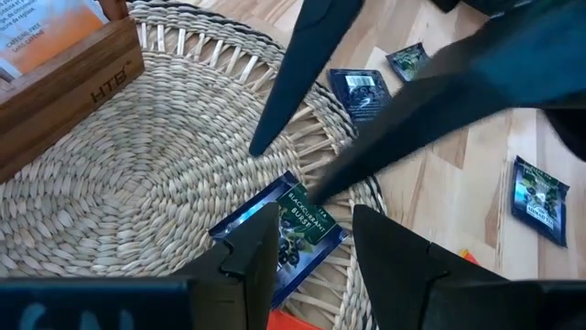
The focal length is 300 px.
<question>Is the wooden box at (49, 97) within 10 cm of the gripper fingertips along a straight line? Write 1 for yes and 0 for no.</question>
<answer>0</answer>
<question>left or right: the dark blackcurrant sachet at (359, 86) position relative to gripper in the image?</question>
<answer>right</answer>
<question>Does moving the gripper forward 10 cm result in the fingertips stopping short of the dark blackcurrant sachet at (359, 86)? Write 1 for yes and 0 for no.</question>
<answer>1</answer>
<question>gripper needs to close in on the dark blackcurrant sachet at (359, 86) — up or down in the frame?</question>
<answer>up</answer>
